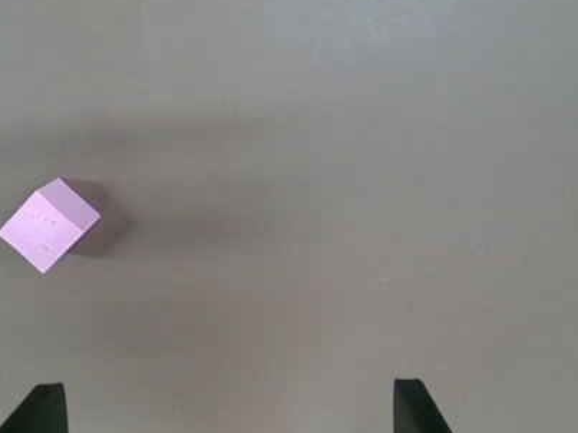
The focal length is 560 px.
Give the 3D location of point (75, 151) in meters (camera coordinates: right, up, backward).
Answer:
(-0.223, 0.068, -0.568)

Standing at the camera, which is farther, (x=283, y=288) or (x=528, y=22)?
(x=283, y=288)

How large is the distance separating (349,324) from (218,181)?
21.8 cm

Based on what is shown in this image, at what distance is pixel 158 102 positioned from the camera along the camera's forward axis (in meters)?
0.557

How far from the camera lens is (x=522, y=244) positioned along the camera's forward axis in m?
0.610

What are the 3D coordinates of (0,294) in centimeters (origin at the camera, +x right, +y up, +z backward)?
(-32.3, -8.8, -61.2)

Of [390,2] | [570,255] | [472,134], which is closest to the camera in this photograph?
[390,2]

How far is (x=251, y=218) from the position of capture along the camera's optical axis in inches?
23.39

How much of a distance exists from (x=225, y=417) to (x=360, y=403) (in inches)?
6.27

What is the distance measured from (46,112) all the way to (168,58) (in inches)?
5.49

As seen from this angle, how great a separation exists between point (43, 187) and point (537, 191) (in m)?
0.506

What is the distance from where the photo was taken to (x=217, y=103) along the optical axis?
1.833 feet

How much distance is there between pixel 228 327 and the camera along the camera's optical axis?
0.630 meters

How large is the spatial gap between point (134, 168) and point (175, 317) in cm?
17.5

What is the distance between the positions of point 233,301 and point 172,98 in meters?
0.231

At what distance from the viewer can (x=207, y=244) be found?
601 millimetres

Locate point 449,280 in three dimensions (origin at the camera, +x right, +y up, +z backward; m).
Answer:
(0.176, -0.069, -0.620)

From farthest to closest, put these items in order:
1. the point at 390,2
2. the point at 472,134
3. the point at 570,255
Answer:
the point at 570,255 → the point at 472,134 → the point at 390,2

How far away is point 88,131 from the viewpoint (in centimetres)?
56.3

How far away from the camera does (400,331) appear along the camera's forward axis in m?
0.637

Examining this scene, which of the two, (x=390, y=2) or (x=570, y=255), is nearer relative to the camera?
(x=390, y=2)

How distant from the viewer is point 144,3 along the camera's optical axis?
20.82 inches

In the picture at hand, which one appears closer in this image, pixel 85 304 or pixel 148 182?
pixel 148 182
